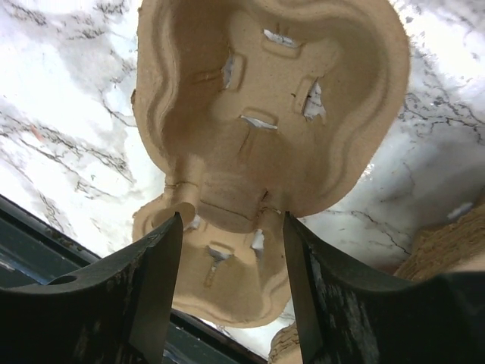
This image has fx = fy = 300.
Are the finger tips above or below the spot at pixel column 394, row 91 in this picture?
below
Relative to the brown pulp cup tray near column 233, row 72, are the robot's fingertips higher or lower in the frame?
lower
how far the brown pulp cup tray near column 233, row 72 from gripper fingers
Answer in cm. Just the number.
7.7
